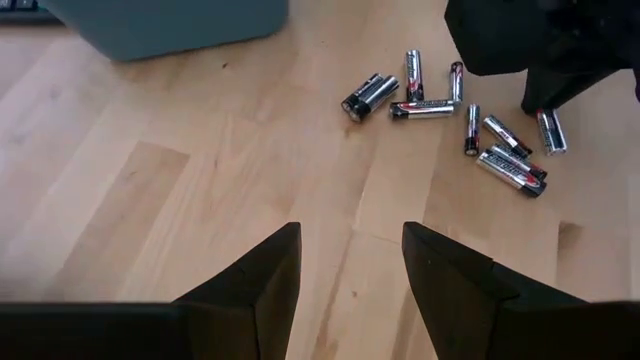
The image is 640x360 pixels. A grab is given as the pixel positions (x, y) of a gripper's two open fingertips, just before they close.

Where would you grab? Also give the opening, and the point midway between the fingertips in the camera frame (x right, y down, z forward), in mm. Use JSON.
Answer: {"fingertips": [[350, 131], [389, 73]], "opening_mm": 69, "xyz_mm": [41, -69, 273]}

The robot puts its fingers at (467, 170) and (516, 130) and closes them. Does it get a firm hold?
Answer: Yes

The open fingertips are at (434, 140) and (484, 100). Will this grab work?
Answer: No

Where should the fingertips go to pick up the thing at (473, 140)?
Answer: [[469, 175], [521, 132]]

